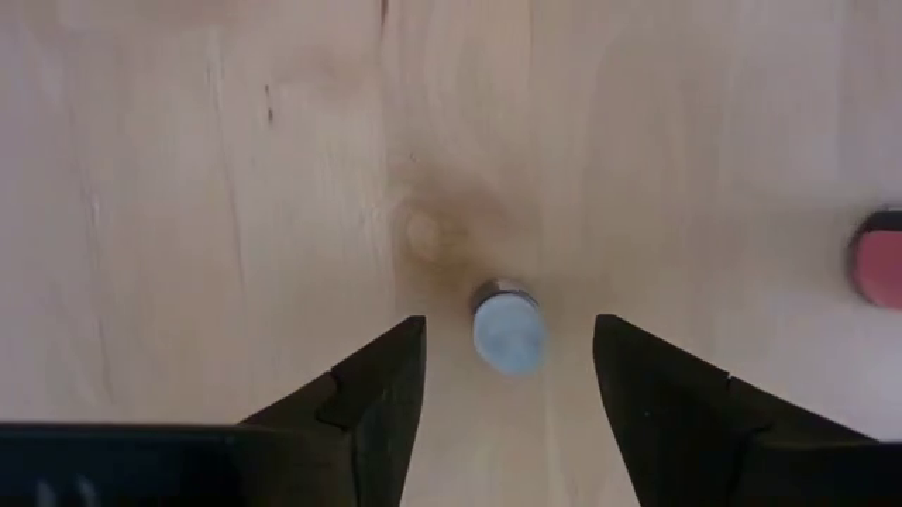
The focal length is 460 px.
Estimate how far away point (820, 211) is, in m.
0.147
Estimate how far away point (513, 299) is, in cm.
11.8
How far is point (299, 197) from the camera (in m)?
0.138
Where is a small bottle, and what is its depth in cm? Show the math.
Location: (509, 323)
Edges: (474, 329), (544, 323)
Apparent span = √((544 − 474)² + (329 − 323)²) = 70 px
Physical span ≈ 1.8 cm
Distance = focal length × physical span ÷ apparent span = 460 × 1.8 ÷ 70 = 11.8 cm
